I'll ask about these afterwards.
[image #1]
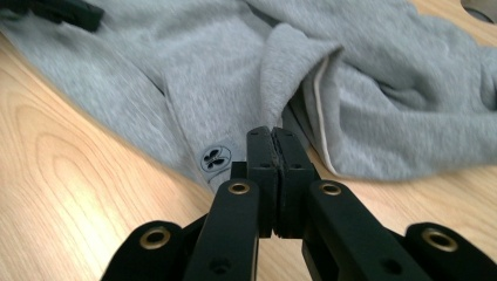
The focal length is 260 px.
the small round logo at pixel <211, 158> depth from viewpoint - 142mm
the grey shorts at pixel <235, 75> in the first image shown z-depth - 188mm
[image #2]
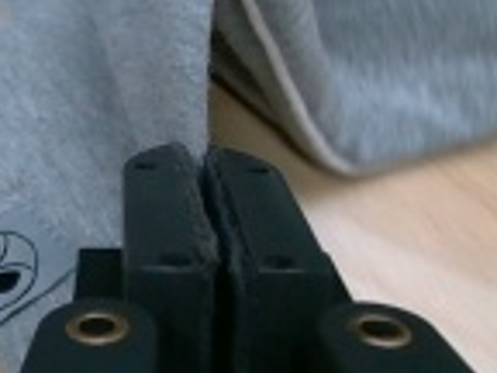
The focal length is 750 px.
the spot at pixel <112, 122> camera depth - 163mm
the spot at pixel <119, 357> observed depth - 68mm
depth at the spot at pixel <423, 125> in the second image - 182mm
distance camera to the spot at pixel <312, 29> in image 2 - 168mm
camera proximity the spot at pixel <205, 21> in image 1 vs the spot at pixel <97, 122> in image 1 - the spot at pixel <97, 122> in image 1
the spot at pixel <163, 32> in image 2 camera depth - 140mm
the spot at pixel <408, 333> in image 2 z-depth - 77mm
